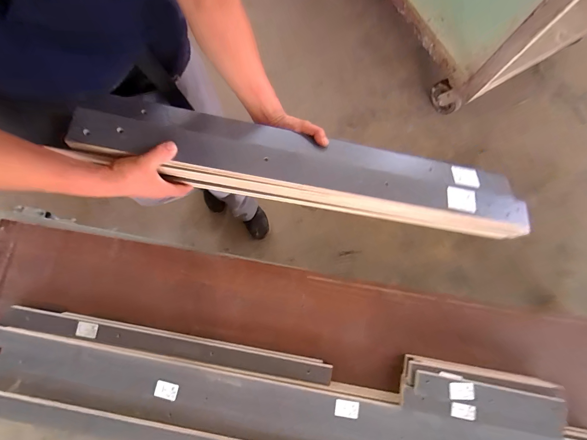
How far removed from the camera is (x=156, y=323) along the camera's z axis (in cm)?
82.0

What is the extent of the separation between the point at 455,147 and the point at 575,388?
101.3 cm

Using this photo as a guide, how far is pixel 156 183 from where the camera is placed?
44.9cm

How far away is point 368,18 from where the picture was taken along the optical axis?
1512 mm

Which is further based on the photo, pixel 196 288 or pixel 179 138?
pixel 196 288

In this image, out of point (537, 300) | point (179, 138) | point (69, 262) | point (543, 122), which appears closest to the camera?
point (179, 138)

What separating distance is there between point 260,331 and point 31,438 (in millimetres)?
1012

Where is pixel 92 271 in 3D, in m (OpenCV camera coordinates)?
(-0.603, 0.155, 0.856)

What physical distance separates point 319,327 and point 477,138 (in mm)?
1236

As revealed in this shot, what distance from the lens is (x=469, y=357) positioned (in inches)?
33.52

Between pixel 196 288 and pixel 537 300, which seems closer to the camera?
pixel 196 288

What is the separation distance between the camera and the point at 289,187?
483 mm

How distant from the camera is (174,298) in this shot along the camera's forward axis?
0.859 meters

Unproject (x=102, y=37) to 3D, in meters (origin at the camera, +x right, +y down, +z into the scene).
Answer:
(-0.319, -0.304, 0.474)

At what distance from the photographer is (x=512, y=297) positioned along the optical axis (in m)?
1.121

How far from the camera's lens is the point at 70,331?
81.2 centimetres

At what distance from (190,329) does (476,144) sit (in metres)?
1.492

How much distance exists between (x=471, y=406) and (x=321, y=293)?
1.580 feet

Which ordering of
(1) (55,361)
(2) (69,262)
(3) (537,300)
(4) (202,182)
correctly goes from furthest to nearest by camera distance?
(3) (537,300), (2) (69,262), (1) (55,361), (4) (202,182)

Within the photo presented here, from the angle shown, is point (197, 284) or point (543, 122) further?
point (543, 122)

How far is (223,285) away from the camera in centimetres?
90.0

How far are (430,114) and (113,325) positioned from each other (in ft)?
5.253

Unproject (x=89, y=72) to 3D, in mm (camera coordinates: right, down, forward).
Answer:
(-342, -247, 476)
